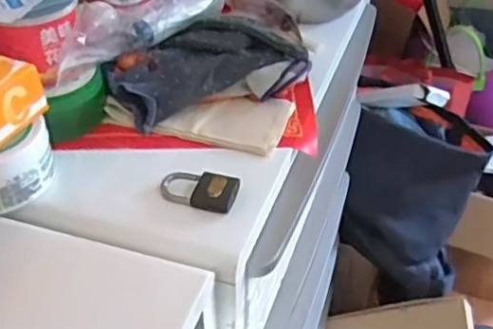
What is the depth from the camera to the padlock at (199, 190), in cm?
53.9
